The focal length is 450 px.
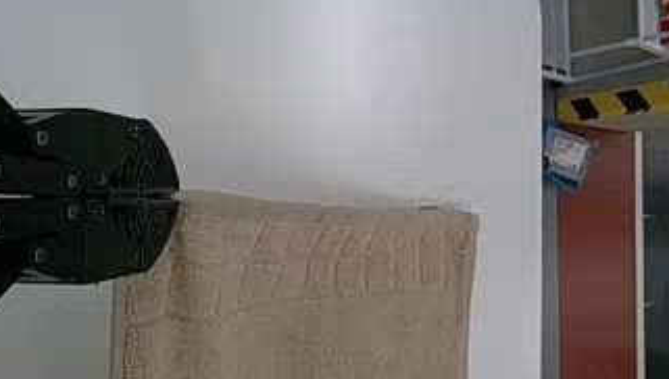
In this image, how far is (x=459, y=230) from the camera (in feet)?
1.35

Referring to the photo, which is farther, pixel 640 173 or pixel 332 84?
pixel 640 173

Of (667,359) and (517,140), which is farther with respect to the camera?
(667,359)

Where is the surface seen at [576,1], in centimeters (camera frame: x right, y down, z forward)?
(106.0, -82.8, 198.6)

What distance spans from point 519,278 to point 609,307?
231.0 centimetres

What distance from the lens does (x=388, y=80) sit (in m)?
0.38

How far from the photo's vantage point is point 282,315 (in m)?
0.31

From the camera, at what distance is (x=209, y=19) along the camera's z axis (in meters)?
0.30

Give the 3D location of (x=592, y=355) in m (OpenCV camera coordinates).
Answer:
(1.294, 0.831, 2.244)

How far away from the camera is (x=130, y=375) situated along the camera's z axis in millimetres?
250

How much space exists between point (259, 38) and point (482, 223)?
10.86 inches

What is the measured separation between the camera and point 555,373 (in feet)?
6.64

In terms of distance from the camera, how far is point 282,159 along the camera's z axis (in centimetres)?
32.4

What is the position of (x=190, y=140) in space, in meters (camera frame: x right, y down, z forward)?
(-0.092, -0.031, 0.287)

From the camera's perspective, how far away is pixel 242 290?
293 millimetres

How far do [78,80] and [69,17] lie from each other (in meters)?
0.04

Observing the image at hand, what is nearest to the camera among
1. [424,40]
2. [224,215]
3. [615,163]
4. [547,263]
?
[224,215]

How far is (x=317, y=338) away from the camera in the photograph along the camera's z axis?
0.33m

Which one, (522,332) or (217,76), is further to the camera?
(522,332)

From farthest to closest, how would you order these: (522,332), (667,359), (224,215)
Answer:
(667,359)
(522,332)
(224,215)

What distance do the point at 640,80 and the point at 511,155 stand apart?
1.68 metres

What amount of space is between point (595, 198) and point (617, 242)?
347mm

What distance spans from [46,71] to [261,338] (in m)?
0.21
